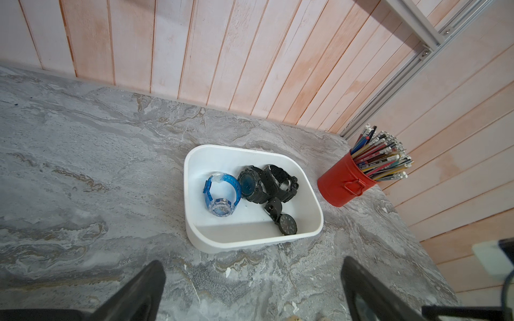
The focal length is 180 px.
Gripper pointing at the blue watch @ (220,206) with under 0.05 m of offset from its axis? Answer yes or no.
No
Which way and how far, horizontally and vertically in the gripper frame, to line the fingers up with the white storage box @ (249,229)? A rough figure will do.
Left 1 cm, down 15 cm
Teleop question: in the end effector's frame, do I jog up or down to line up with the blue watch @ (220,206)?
Down
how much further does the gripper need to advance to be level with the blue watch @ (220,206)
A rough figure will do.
16 cm
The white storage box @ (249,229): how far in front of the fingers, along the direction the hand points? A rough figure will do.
17 cm
